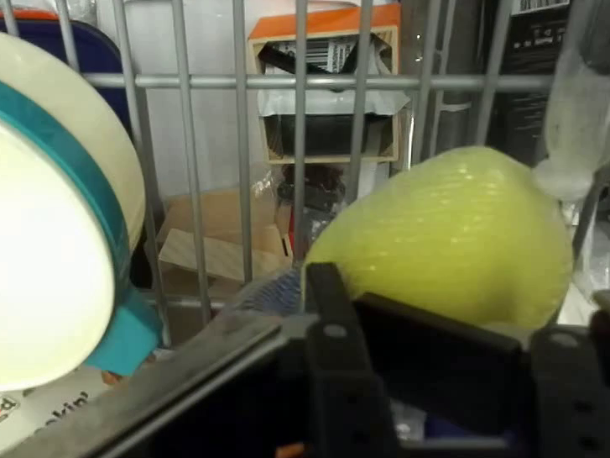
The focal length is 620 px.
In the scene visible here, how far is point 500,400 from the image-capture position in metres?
0.100

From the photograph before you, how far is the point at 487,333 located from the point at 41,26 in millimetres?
568

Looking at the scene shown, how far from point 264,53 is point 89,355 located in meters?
0.448

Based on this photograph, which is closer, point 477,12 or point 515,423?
point 515,423

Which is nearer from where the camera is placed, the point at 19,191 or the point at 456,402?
the point at 456,402

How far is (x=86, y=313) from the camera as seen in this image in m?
0.204

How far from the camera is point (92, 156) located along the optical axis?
19.4 cm

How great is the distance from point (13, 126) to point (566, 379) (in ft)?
0.495

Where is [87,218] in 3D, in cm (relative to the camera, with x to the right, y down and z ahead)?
(-6.9, -0.4, 18.9)

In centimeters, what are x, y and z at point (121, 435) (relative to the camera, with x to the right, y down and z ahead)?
(-2.8, 3.2, 9.2)

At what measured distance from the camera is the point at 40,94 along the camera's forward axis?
18.4 centimetres

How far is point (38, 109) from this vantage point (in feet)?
0.586

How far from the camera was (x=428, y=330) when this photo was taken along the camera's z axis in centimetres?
13.4

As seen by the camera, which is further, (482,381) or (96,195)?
(96,195)

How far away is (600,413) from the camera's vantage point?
0.317 ft

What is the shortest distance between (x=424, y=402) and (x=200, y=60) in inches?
22.40

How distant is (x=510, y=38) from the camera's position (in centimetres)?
63.6
